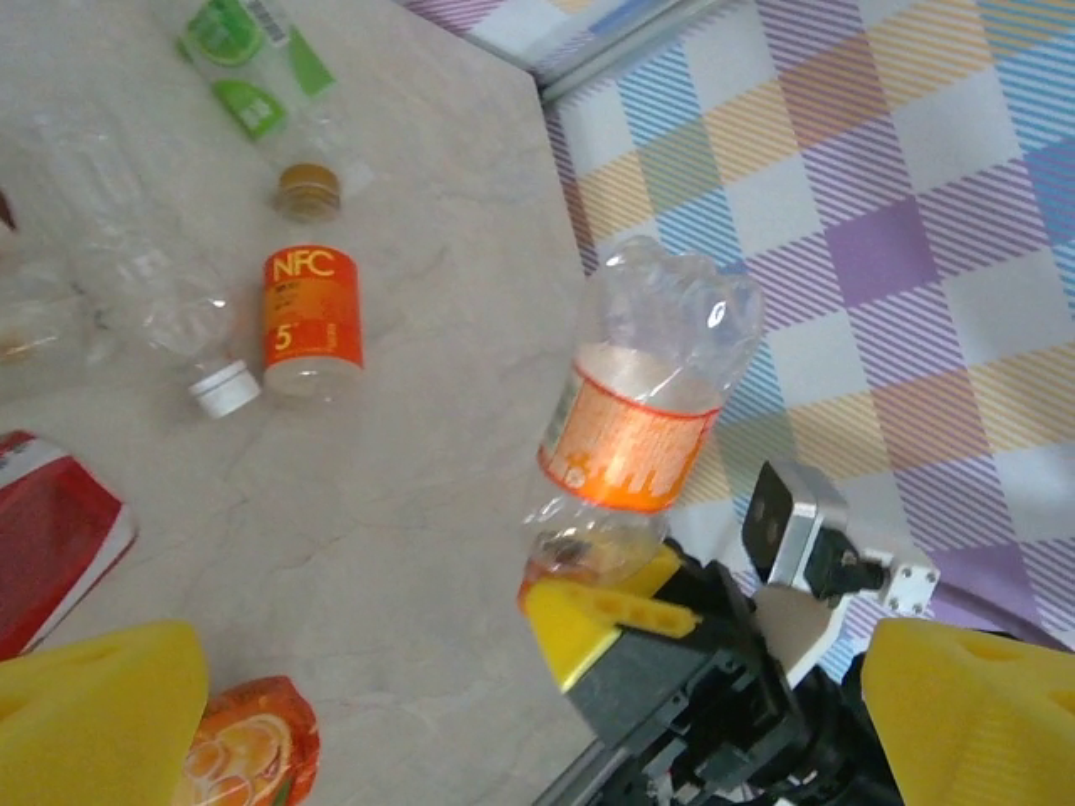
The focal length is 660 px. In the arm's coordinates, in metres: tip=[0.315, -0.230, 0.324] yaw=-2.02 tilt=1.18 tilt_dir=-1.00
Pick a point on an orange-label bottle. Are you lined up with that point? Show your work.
Orange-label bottle: pixel (311, 277)
Where the gripper would land, going straight down: left of the image
Error right in the image: about 0.094 m
Error up in the image: about 0.233 m
Image right, in the arm's axes = (cos(yaw), sin(yaw)) = (cos(-2.02), sin(-2.02)) = (-0.434, -0.901)
Image up, in the arm's axes = (-sin(yaw), cos(yaw)) = (0.901, -0.434)
Move = error right * image right + error up * image up = 0.094 * (-0.434, -0.901) + 0.233 * (0.901, -0.434) = (0.169, -0.186) m
Target = tip + move = (0.315, -0.230) + (0.169, -0.186) = (0.484, -0.416) m
Length of the move = sqrt(0.169^2 + (-0.186)^2) = 0.251 m
Lined up (within 0.02 m)? 0.251 >= 0.02, so no
